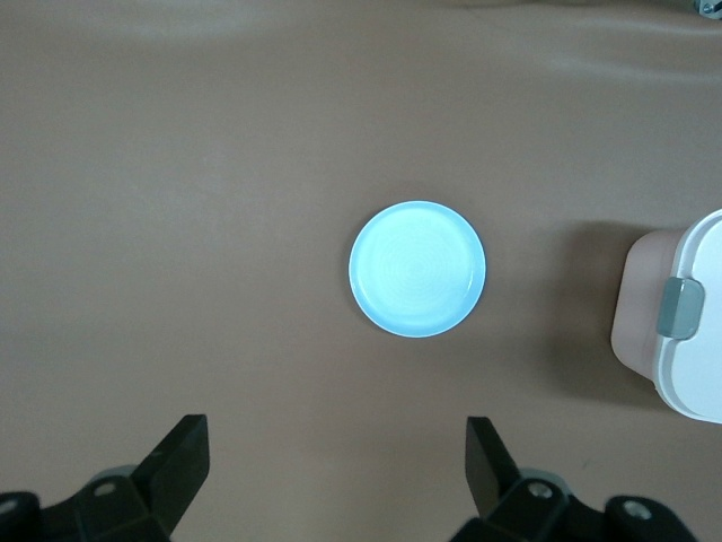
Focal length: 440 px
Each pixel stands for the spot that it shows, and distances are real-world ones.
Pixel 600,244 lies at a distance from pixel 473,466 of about 22.4 inches.
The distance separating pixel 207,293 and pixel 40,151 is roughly 11.7 inches.
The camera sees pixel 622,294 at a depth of 23.6 inches.
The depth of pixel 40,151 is 23.4 inches.
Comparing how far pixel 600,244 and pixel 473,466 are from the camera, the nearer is pixel 473,466.
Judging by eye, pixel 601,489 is 25.3 inches from the camera.
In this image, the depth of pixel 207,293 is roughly 24.1 inches.
